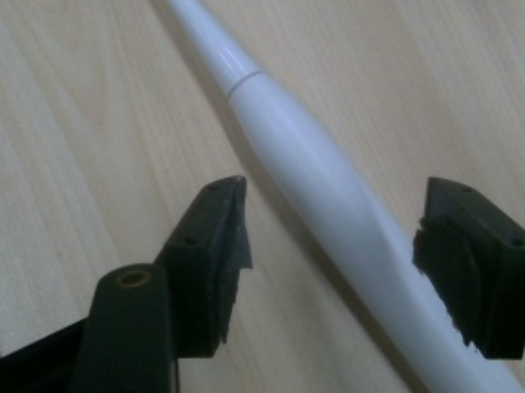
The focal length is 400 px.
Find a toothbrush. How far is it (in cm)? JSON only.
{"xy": [348, 220], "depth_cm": 13.0}
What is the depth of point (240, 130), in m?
0.151
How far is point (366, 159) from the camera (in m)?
0.157
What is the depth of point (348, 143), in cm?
15.7
